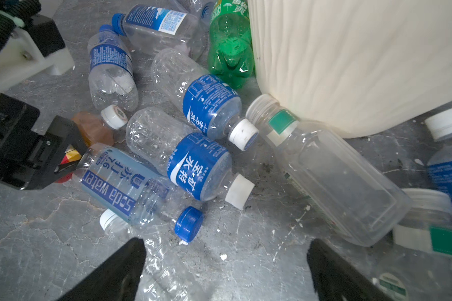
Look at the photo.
A cursor meant for the green bottle located at (230, 55) was placed on the blue-capped bottle located at (110, 77) by mistake. Which direction, as seen in this photo, corrects it: left or right?
right
Moving leftward in the image from the blue cap located at (190, 220), is the gripper heading away from or toward the blue-capped bottle located at (110, 77)?
toward
If a fog effect that thickens with distance were added to this image, which of the blue cap located at (190, 220) or the blue-capped bottle located at (110, 77) would stay more clearly visible?
the blue cap
